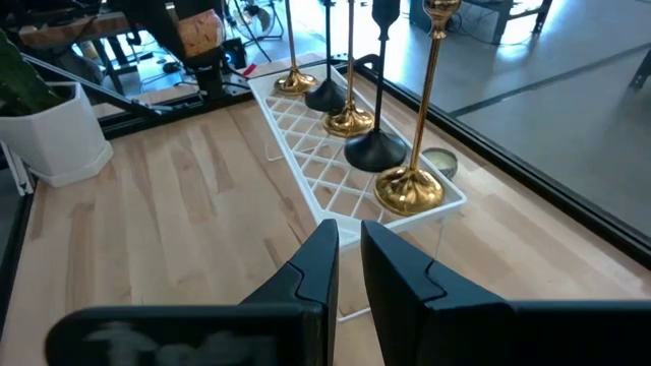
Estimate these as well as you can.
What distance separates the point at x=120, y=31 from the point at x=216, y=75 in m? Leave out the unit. 1.07
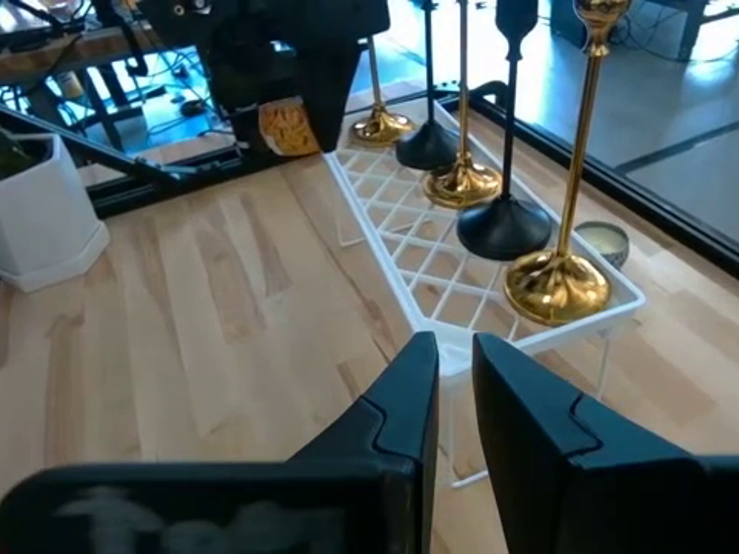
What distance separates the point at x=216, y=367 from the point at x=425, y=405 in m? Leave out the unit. 0.46
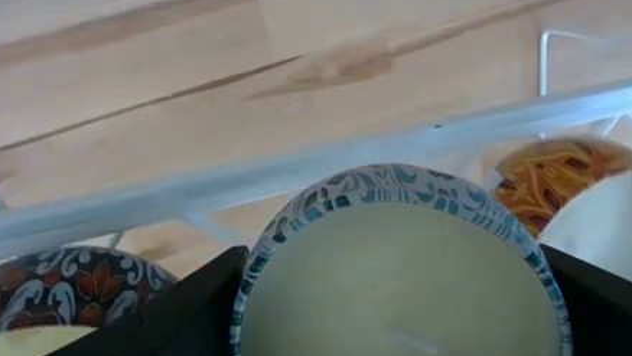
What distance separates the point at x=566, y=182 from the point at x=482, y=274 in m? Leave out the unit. 0.05
